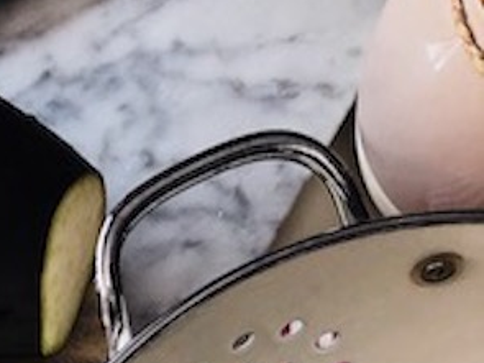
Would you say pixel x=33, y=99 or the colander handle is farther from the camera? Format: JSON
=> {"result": "pixel x=33, y=99"}
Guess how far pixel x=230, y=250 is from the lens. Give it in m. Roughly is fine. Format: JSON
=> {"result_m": 1.08}
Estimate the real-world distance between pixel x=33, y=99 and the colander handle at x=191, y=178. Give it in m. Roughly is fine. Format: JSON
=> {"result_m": 0.20}
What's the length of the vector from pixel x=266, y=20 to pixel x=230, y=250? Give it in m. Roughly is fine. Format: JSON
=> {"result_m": 0.09}
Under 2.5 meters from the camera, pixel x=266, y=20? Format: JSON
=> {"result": true}
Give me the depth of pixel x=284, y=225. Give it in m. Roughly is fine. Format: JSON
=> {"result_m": 1.08}
